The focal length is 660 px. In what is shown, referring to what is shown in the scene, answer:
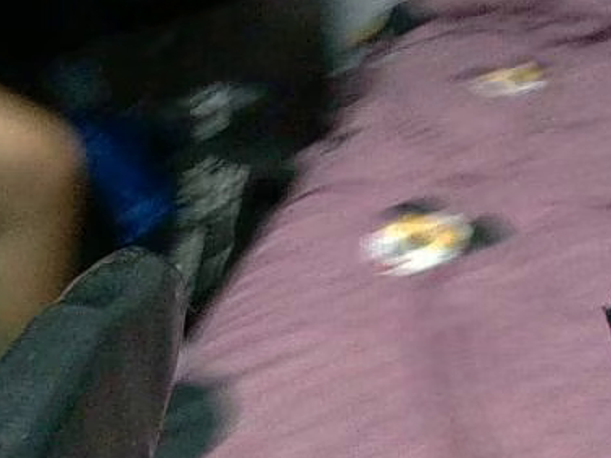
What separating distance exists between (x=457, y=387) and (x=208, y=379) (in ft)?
0.607

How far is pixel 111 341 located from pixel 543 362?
447 millimetres

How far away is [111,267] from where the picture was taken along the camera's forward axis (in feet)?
0.297

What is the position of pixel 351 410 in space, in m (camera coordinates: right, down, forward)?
(0.032, 0.125, 0.451)

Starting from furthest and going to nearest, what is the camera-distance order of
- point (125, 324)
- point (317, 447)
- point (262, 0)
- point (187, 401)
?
point (262, 0), point (187, 401), point (317, 447), point (125, 324)

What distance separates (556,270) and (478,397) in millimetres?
176

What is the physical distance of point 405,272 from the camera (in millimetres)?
598

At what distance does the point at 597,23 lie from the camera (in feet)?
3.422

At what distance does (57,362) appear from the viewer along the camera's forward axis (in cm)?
6.7

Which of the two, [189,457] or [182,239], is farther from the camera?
[182,239]

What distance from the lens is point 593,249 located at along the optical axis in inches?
23.20

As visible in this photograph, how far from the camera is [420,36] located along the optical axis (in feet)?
3.723

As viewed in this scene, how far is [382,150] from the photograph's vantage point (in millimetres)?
815

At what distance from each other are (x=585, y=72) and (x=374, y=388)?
703mm

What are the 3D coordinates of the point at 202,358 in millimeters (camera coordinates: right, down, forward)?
(-81, 103, 531)

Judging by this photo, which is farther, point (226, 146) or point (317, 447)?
point (226, 146)

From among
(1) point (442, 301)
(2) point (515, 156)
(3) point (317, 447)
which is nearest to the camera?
(3) point (317, 447)

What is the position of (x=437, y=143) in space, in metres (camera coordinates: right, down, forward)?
(0.163, -0.104, 0.815)

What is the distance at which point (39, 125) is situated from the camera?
0.807m

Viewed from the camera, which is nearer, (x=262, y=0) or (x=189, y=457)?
(x=189, y=457)

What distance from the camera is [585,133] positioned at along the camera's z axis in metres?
0.806

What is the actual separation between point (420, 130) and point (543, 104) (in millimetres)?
185

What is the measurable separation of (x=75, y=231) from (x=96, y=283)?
2.742 feet
